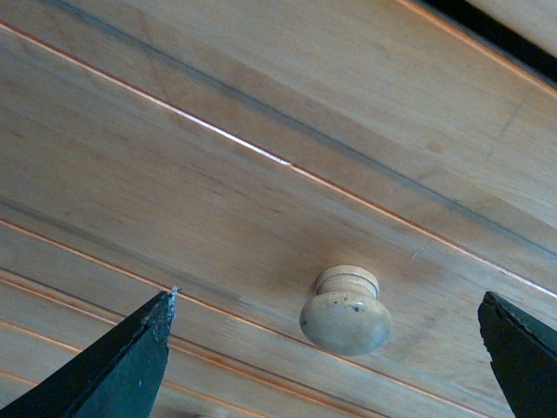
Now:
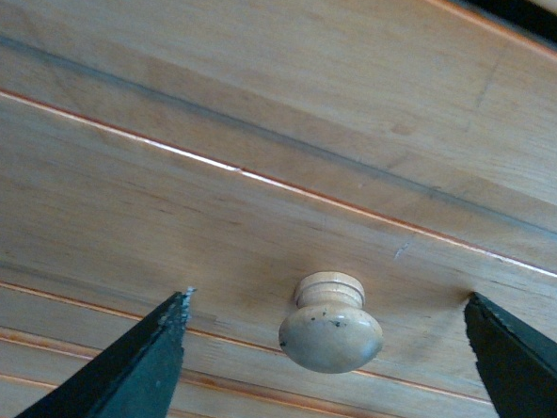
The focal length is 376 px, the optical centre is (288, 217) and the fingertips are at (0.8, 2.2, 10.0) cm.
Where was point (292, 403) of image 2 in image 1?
[291, 390]
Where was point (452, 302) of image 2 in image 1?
[454, 307]
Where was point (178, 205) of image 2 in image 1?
[230, 189]
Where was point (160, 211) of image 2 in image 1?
[213, 192]
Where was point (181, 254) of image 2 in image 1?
[221, 233]
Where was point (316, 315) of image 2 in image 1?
[338, 299]
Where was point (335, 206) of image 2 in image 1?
[367, 207]
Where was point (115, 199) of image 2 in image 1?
[176, 177]
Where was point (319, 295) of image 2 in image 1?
[340, 284]
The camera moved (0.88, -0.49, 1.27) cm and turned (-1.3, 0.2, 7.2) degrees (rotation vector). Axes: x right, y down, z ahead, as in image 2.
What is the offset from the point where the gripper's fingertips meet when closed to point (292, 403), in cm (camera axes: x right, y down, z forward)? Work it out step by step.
Same point in image 1: (291, 390)
Lens distortion: small
Corrected for the turn = (291, 390) rotated by (1.3, -0.2, -7.2) degrees = (311, 378)
Disparity in y = 378 - 403 = -25 px
Pixels from centre = 378 - 217 = 161 px
Depth = (focal length * move down - pixels from centre * move ahead) / disparity = (376 * (-0.49) - 161 * 1.27) / (-25) = (-184.24 - 204.47) / (-25) = -388.71 / (-25) = 15.5 cm
Right of the camera = (x - centre x) * depth / focal length = (292 - 288) * 15.5 / 376 = 0.2 cm
Down from the camera = (y - centre y) * depth / focal length = (403 - 217) * 15.5 / 376 = 7.7 cm
Offset = (right, down, depth) - fingertips = (0.2, 7.7, 15.5) - (0.8, 2.2, 10.0) = (-0.6, 5.5, 5.5) cm
Would closing now pinch that exact spot? no
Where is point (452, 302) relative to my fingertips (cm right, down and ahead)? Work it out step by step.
Same point in image 1: (454, 307)
Lens distortion: small
Corrected for the turn = (454, 307) rotated by (1.3, -0.2, -7.2) degrees = (461, 277)
Disparity in y = 277 - 302 = -25 px
Pixels from centre = 277 - 217 = 60 px
Depth = (focal length * move down - pixels from centre * move ahead) / disparity = (376 * (-0.49) - 60 * 1.27) / (-25) = (-184.24 - 76.2) / (-25) = -260.44 / (-25) = 10.4 cm
Right of the camera = (x - centre x) * depth / focal length = (452 - 288) * 10.4 / 376 = 4.5 cm
Down from the camera = (y - centre y) * depth / focal length = (302 - 217) * 10.4 / 376 = 2.4 cm
Offset = (right, down, depth) - fingertips = (4.5, 2.4, 10.4) - (0.8, 2.2, 10.0) = (3.7, 0.2, 0.4) cm
Would closing now pinch that exact spot? maybe
